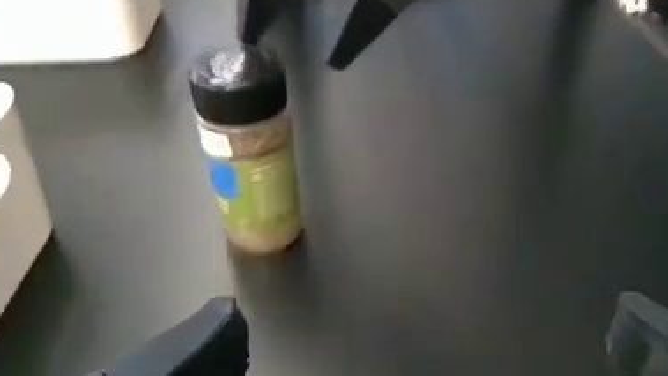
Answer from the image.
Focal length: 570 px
Give me the side offset to the jar at pixel (247,150), measured from the fingertips.
=> 7.1cm to the left
